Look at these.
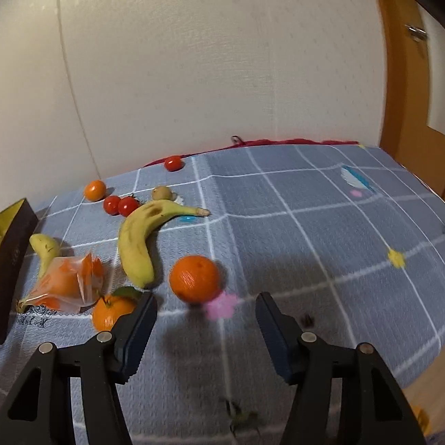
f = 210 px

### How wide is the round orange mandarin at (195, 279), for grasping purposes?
40 mm

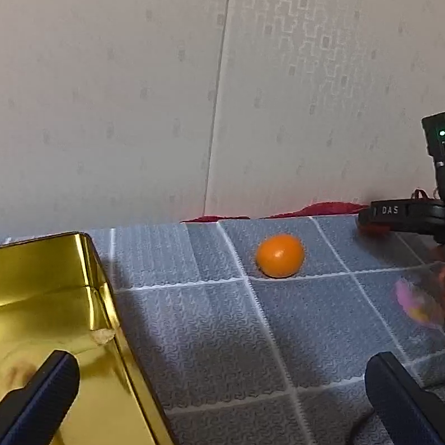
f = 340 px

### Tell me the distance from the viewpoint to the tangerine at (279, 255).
274 mm

